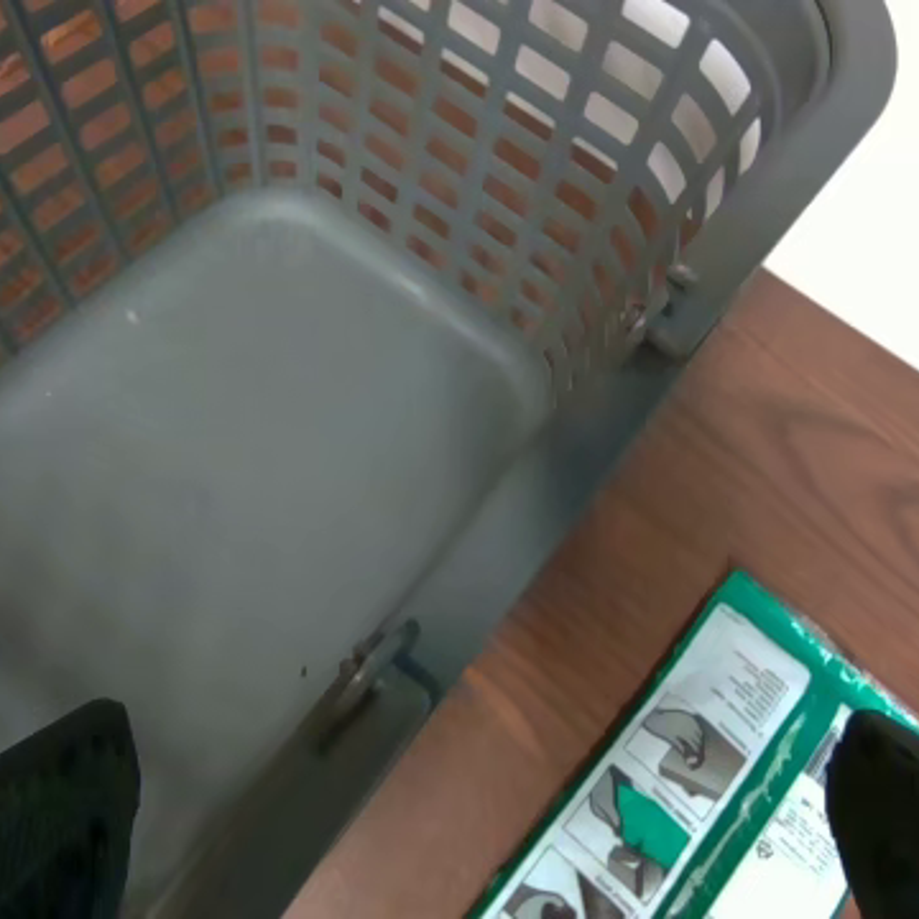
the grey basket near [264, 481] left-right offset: left: 11.9 centimetres
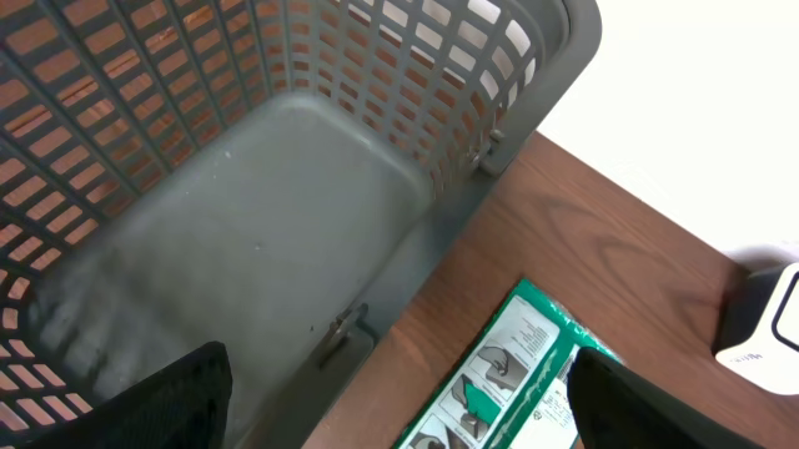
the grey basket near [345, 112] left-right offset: left: 7.1 centimetres
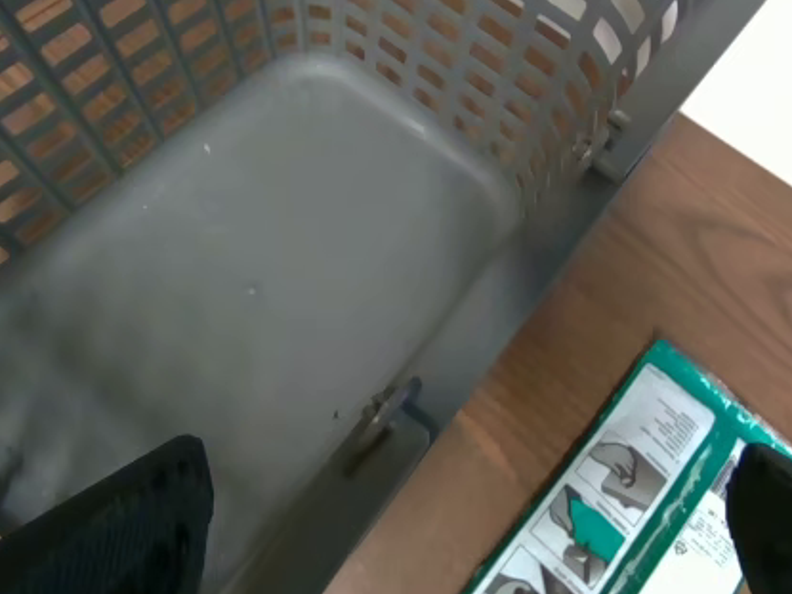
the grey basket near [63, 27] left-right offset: left: 21.2 centimetres
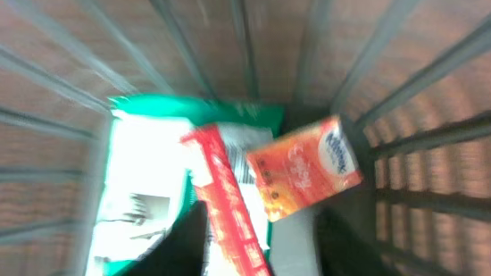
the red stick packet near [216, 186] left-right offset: left: 3.5 centimetres
